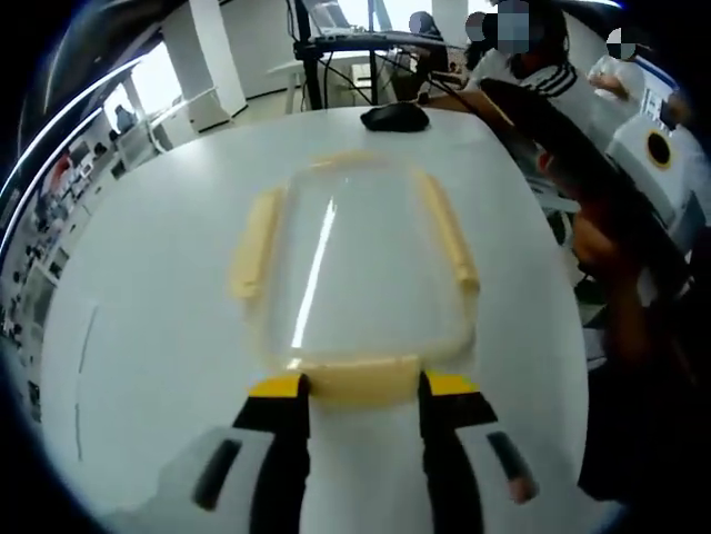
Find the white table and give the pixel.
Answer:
(156,288)

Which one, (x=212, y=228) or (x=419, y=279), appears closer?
(x=419, y=279)

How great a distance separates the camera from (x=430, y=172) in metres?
0.220

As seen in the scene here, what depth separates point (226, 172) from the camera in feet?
0.889

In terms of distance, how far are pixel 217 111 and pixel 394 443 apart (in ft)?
12.771

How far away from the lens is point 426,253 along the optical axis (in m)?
0.166

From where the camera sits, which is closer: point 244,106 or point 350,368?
point 350,368

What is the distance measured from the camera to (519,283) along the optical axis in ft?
0.473

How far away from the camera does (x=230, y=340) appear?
0.140 meters

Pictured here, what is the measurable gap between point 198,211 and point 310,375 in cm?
24.3

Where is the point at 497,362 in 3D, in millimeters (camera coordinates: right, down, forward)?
(84, 59, 117)

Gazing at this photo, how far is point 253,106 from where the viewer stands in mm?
2910

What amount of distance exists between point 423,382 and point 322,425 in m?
0.063

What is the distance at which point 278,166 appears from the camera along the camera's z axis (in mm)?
256

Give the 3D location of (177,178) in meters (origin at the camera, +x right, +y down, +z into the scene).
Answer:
(-0.331, -0.159, 0.305)

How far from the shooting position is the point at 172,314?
15.5cm

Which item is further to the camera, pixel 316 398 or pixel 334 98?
pixel 334 98

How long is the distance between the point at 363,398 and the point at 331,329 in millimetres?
49

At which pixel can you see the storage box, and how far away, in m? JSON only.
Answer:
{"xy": [361, 260], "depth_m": 0.167}
